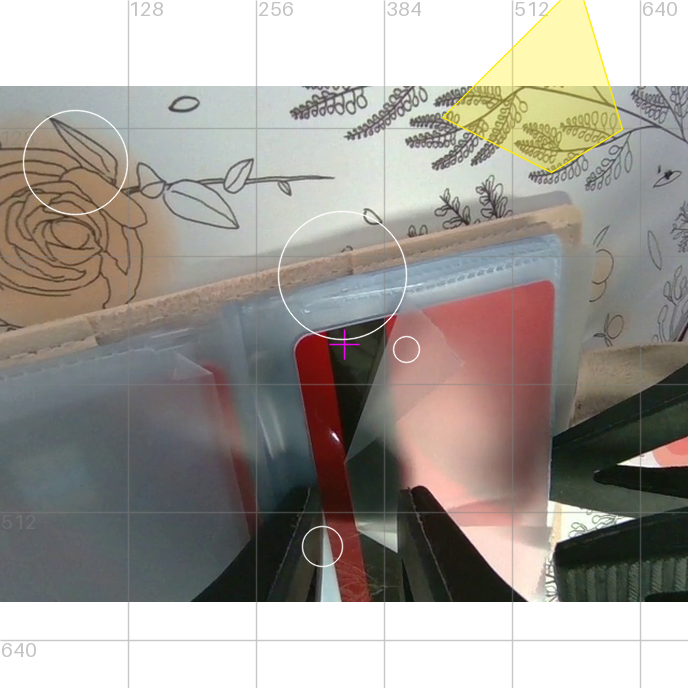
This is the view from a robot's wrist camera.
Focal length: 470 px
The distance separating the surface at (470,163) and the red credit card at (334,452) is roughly 63 millimetres.
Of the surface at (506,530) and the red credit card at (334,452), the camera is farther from the surface at (506,530).
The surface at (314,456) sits 89 millimetres from the camera.
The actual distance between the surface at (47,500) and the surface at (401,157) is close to 83 millimetres.
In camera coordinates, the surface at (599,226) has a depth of 113 millimetres.
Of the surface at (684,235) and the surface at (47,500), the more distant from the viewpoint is the surface at (684,235).
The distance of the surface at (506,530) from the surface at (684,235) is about 96 millimetres.
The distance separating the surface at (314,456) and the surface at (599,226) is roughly 88 millimetres.
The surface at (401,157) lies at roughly 85 millimetres from the camera.
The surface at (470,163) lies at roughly 92 millimetres from the camera.
